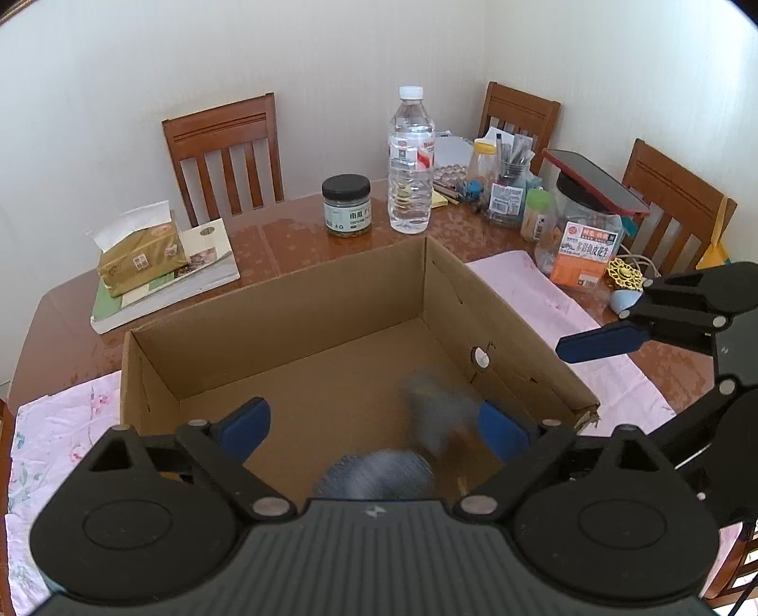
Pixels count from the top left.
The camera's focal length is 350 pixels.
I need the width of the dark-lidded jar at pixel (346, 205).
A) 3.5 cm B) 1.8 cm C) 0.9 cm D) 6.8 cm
D
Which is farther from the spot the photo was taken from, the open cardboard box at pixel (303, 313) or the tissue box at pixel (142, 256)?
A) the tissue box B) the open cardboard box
A
